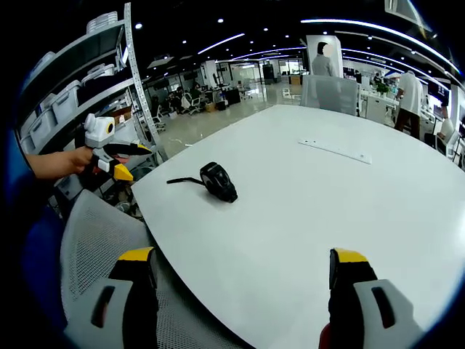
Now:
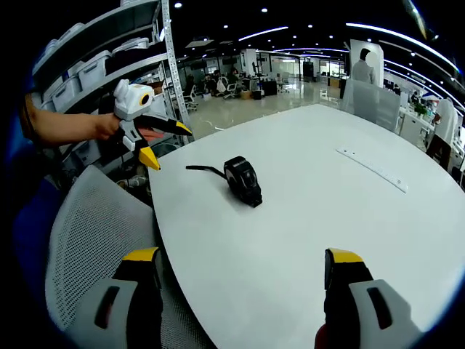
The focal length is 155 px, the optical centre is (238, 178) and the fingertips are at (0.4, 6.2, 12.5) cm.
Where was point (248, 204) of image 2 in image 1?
[226, 201]
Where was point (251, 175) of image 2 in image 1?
[223, 175]
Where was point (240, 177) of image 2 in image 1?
[215, 178]
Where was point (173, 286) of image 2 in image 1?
[178, 286]
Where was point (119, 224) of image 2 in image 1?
[119, 239]
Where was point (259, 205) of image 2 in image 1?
[235, 200]
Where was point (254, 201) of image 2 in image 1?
[231, 196]
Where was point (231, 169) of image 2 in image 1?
[206, 174]
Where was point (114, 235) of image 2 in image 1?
[118, 247]
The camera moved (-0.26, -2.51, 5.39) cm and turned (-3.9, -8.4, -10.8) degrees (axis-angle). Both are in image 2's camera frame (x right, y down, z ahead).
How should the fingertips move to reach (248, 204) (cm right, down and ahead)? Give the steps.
In image 1: (226, 201)
Lens distortion: small
Corrected for the turn = (226, 201) rotated by (3.9, 8.4, 10.8) degrees = (246, 190)
Parallax in y = 190 - 204 = -14 px
Pixels from centre = 190 - 178 = 12 px
Depth = (focal length × move down - pixels from centre × move ahead) / parallax = (155 × (-2.51) - 12 × 5.39) / (-14) = (-389.05 - 64.68) / (-14) = -453.73 / (-14) = 32.4 cm
Right of the camera = (x - centre x) × depth / focal length = (248 - 238) × 32.4 / 155 = 2.1 cm
Down from the camera = (y - centre y) × depth / focal length = (204 - 178) × 32.4 / 155 = 5.4 cm
From the fingertips = (right, down, depth) - fingertips = (2.1, 5.4, 32.4) - (0.4, 6.2, 12.5) = (1.7, -0.8, 19.9) cm
Would closing now pinch that exact spot? no
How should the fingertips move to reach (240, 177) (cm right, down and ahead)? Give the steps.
In image 1: (215, 178)
Lens distortion: too large to triangulate
Depth by eye ≈ 30.1 cm
Right of the camera = (x - centre x) × depth / focal length = (240 - 238) × 30.1 / 155 = 0.4 cm
Down from the camera = (y - centre y) × depth / focal length = (177 - 178) × 30.1 / 155 = -0.2 cm
From the fingertips = (right, down, depth) - fingertips = (0.4, -0.2, 30.1) - (0.4, 6.2, 12.5) = (0.0, -6.4, 17.6) cm
Would closing now pinch that exact spot? no
